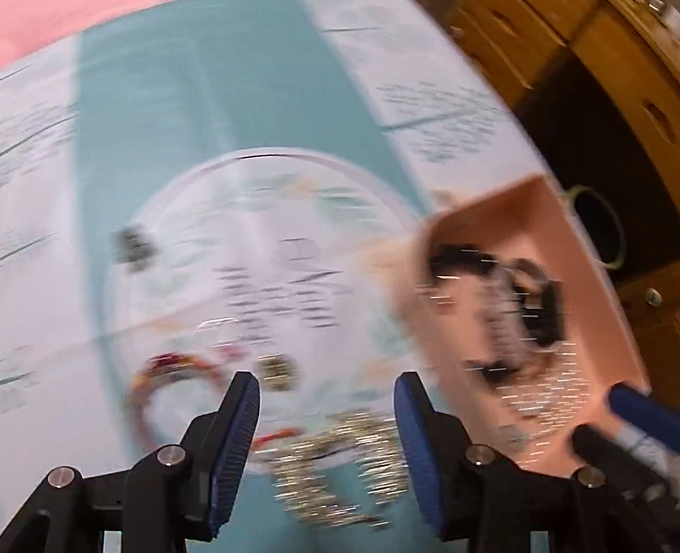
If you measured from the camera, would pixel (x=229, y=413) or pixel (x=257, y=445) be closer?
Depth-wise, of pixel (x=229, y=413) and pixel (x=257, y=445), the nearer is pixel (x=229, y=413).
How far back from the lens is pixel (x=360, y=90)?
As far as I can tell, pixel (x=360, y=90) is 28.6 centimeters from the camera.
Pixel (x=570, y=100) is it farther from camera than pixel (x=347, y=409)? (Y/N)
Y
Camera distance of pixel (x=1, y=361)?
From where the picture was taken, pixel (x=1, y=361) is about 16.9 centimeters away.
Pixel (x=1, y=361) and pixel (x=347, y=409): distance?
The distance separating pixel (x=1, y=361) and pixel (x=347, y=409) is roughly 21.9 centimeters.
